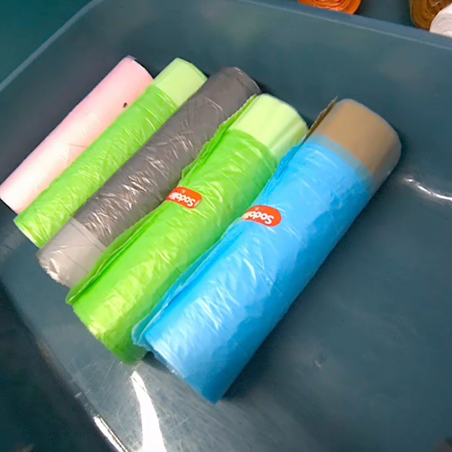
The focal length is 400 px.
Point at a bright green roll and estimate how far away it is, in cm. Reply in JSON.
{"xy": [177, 83], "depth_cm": 26.2}
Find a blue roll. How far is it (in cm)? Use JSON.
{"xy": [204, 330], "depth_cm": 16.8}
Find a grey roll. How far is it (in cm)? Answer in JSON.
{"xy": [150, 173], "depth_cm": 22.5}
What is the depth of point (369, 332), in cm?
19.0
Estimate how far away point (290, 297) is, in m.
0.182
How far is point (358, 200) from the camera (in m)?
0.189
